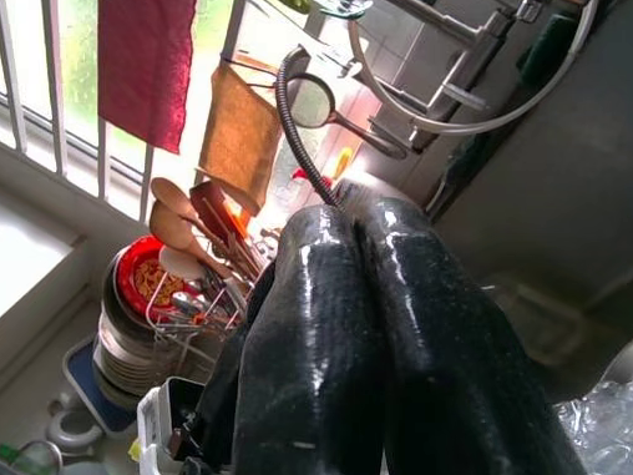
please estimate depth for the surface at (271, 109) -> 71.1 centimeters
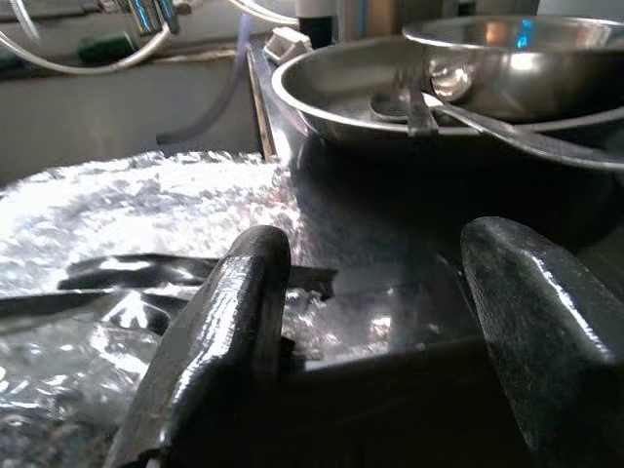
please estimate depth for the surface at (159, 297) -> 10.3 centimeters
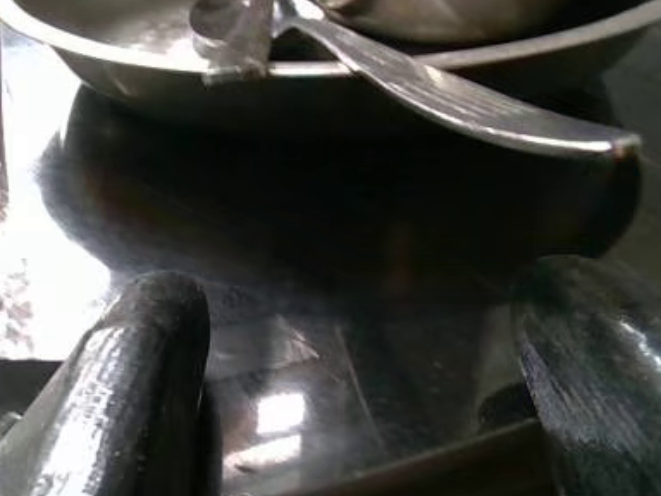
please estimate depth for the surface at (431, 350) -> 11.4 centimeters
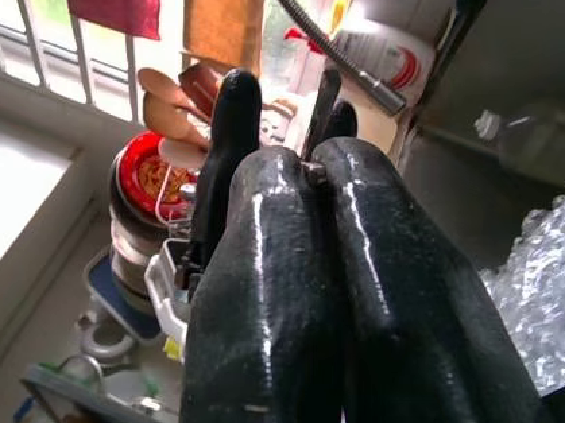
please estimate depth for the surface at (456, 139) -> 68.3 centimeters
